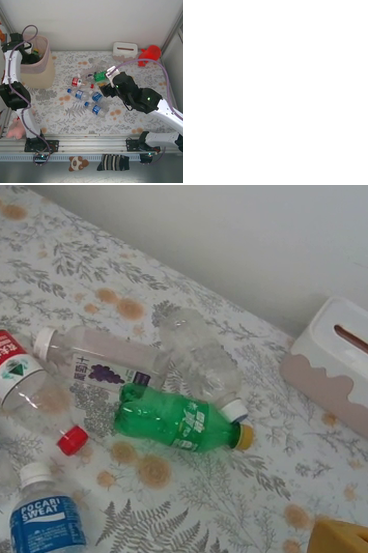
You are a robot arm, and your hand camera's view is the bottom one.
Input: distance from camera to the loose plastic bottles located at <46, 541>?
Options: 28.8 inches | 131.5 inches | 61.6 inches | 13.5 inches
Output: 13.5 inches
Input: Which way should the end effector shift to line up with the loose plastic bottles located at <46, 541>, left or right?
Options: left | right
Output: left
